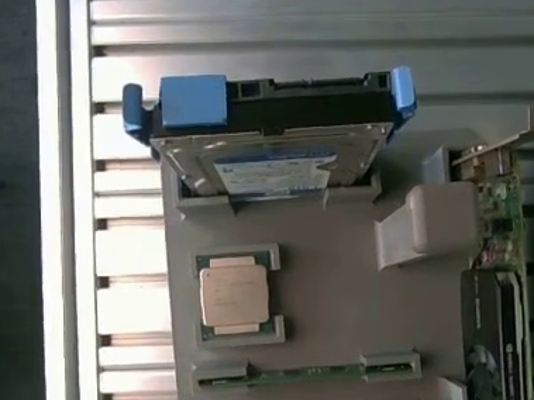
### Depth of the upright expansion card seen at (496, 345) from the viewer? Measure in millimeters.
Around 307 millimeters.

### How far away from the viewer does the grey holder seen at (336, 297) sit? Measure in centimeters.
Its depth is about 37.4 centimeters.

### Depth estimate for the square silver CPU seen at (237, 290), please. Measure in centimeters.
Looks like 35.9 centimeters.

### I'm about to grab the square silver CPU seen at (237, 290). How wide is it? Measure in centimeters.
Something like 4.4 centimeters.

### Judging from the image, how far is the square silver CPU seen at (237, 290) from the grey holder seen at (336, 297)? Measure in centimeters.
Best guess: 6.7 centimeters.

